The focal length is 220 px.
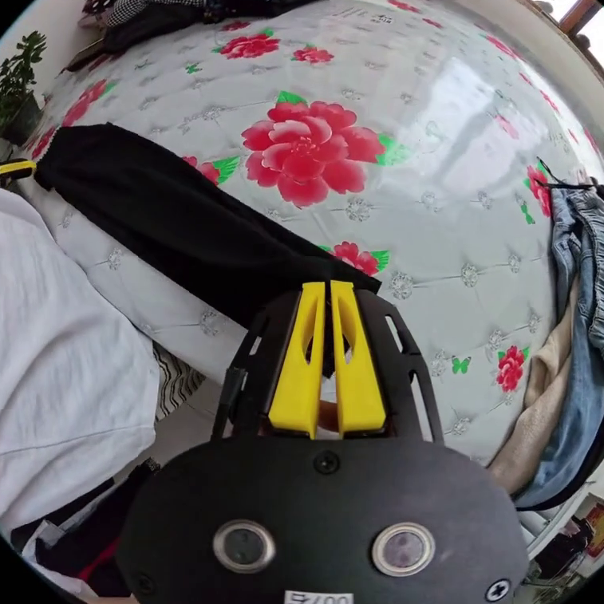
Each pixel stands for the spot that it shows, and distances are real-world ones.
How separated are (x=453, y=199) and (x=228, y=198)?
49.5 centimetres

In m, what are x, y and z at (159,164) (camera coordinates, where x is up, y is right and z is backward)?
(0.311, -0.339, -0.404)

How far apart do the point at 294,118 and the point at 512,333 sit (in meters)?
0.746

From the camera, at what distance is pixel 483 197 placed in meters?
0.410

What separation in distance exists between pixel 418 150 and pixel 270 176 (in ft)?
1.172

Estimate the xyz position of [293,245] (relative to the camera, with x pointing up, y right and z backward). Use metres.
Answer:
(0.102, -0.016, -0.396)

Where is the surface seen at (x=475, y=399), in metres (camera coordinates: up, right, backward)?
(-0.231, 0.394, -0.393)

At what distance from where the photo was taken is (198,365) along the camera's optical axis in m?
0.407

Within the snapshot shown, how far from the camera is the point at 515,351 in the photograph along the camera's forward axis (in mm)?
401

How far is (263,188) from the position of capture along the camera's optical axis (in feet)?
1.343

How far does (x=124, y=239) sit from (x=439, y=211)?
697mm

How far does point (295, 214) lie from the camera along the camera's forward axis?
0.407 m

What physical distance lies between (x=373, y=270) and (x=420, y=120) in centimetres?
44.7

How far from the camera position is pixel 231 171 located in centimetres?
41.2

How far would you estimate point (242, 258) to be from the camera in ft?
1.270

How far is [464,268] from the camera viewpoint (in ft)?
1.324

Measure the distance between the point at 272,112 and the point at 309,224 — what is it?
0.314 meters

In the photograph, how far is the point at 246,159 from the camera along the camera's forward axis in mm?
412
